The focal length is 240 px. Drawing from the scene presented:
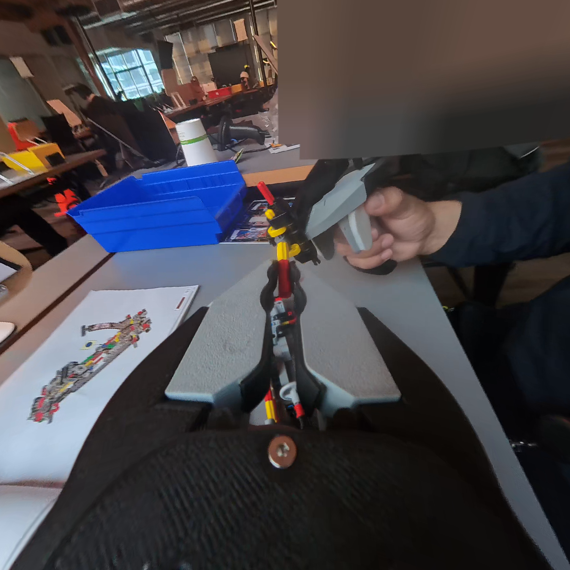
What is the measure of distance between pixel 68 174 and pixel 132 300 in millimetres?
1956

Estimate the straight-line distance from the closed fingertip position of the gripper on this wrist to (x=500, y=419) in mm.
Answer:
253

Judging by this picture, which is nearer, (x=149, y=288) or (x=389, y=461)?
(x=389, y=461)

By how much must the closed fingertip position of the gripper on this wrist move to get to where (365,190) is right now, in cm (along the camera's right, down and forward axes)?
(5.9, -5.4, 2.2)

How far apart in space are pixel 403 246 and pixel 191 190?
0.54 metres

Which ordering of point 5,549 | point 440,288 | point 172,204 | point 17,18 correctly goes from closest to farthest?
point 5,549 → point 172,204 → point 440,288 → point 17,18

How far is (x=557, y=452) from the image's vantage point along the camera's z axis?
0.17 m

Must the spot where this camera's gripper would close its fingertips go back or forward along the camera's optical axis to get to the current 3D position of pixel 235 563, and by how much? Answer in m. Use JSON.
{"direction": "back", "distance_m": 0.115}

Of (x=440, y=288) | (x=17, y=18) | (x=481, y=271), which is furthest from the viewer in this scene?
(x=17, y=18)

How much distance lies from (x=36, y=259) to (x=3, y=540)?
2722 millimetres

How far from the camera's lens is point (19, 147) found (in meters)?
3.45

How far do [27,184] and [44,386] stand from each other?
1.71 metres

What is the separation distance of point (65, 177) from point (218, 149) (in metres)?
1.55

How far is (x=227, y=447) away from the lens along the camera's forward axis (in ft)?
0.17

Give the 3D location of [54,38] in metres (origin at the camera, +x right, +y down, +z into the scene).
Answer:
(-4.409, -4.722, 4.580)

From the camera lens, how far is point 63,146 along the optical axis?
343.7 cm

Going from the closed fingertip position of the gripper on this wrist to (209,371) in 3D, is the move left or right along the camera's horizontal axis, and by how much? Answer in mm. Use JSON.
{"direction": "left", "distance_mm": 22}

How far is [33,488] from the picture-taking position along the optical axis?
188 millimetres

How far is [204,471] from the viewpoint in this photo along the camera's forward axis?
47 millimetres

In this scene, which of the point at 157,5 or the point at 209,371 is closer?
the point at 209,371

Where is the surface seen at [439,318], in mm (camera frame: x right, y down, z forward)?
(169, 36, 262)

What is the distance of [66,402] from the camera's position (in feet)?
0.83

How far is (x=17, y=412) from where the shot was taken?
0.26 meters

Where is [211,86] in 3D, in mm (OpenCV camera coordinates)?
(-1410, -3798, 4570)

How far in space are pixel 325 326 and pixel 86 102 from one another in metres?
6.38

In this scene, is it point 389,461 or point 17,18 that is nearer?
point 389,461

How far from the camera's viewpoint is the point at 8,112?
417.8cm
